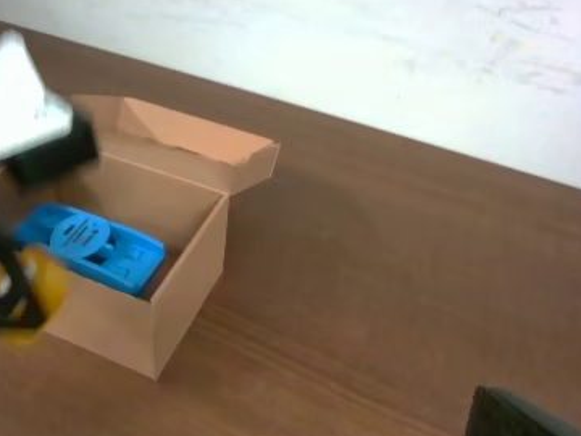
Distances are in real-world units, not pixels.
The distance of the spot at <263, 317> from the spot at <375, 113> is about 37.5 cm.
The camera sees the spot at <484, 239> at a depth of 60.7 cm.
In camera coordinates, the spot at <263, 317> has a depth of 48.1 cm.
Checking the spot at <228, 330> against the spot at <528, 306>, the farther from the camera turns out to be the spot at <528, 306>.
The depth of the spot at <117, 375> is 41.3 cm.
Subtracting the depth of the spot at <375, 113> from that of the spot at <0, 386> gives -35.2 cm.
